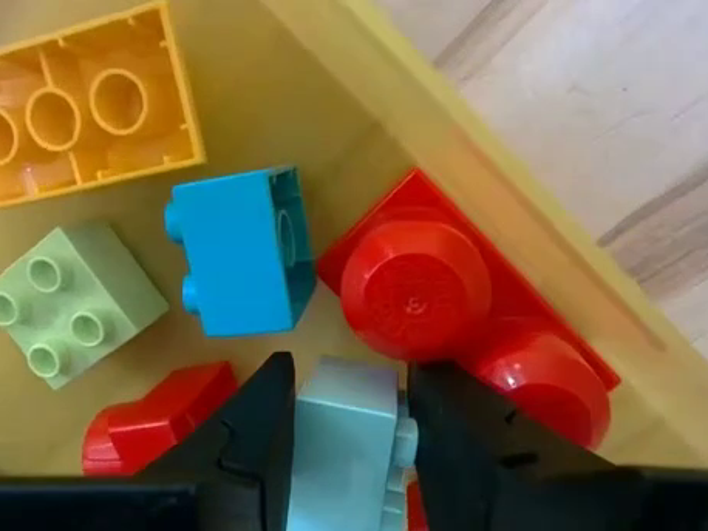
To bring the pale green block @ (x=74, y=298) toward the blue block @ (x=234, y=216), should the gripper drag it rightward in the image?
yes
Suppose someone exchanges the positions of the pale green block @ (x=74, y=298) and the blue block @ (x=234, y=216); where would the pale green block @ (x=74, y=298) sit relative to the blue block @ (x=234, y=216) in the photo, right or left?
right
